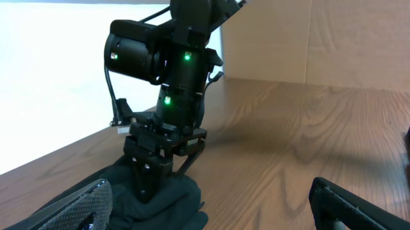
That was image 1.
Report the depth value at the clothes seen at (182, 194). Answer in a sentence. Its depth is about 31.1 cm.
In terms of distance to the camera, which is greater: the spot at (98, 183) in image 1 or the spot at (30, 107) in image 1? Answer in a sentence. The spot at (30, 107) in image 1 is the farther one.
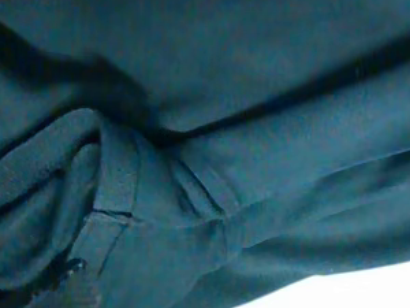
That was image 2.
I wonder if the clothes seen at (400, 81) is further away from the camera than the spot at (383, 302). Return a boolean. False
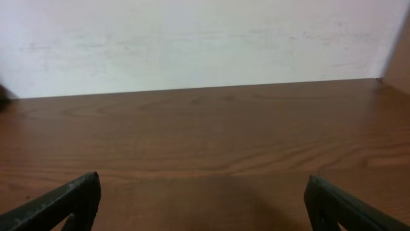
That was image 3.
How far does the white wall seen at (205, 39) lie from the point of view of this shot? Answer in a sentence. The depth is 55.3 cm.
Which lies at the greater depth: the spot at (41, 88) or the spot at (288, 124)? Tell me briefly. The spot at (41, 88), I'd say.
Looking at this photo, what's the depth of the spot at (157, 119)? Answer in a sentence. I'd say 47.8 cm.
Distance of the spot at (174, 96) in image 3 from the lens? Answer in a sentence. It's roughly 58.1 cm from the lens.
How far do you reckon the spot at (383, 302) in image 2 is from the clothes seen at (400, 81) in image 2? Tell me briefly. About 12.6 cm apart.
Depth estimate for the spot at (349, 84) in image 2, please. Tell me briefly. 20.8 cm.
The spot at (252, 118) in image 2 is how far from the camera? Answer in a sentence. Its depth is about 21.3 cm.
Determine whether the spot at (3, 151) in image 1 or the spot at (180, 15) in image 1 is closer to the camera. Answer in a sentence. The spot at (180, 15) in image 1 sits closer.
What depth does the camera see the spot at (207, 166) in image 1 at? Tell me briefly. Looks like 44.1 cm.
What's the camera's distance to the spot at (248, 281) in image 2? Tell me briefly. Approximately 23.6 cm.
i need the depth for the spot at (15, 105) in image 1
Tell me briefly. 47.1 cm from the camera.
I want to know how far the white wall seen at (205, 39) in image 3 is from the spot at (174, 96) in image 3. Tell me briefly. Roughly 17.4 cm in a straight line.
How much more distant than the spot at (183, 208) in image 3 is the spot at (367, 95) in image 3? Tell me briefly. By about 26.0 cm.
